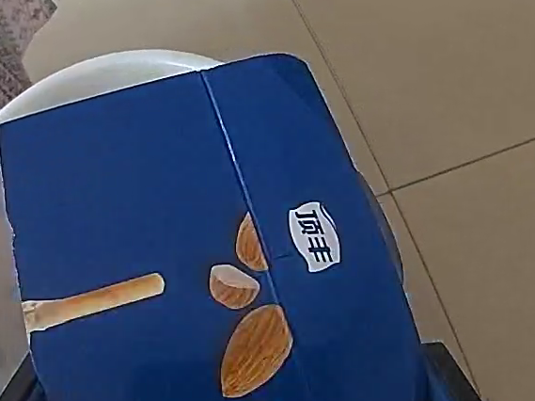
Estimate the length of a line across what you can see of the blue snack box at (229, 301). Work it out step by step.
Actual size ≈ 7.1 cm
Opposite edges: (31, 354), (395, 258)
Size in the image = √((395 - 31)² + (354 - 258)²) = 376 px
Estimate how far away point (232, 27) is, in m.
0.691
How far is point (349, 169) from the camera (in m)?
0.114
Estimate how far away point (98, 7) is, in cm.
75.8
